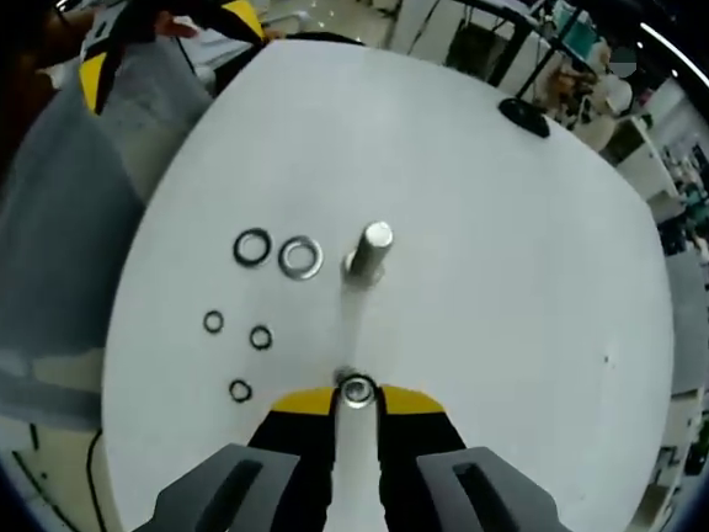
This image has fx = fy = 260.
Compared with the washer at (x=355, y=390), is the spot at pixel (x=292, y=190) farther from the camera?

yes

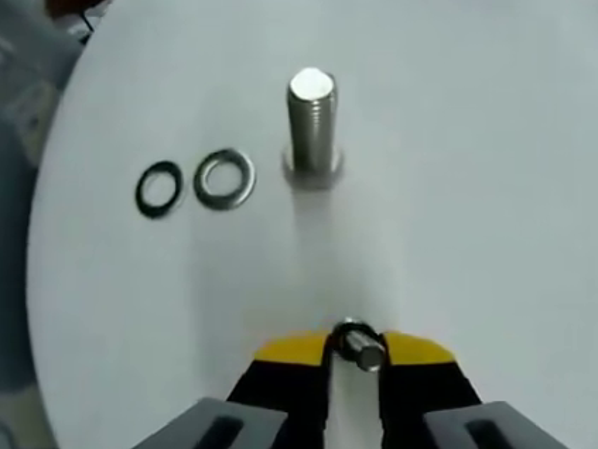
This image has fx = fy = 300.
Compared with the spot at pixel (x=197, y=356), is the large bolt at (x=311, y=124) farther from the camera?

no

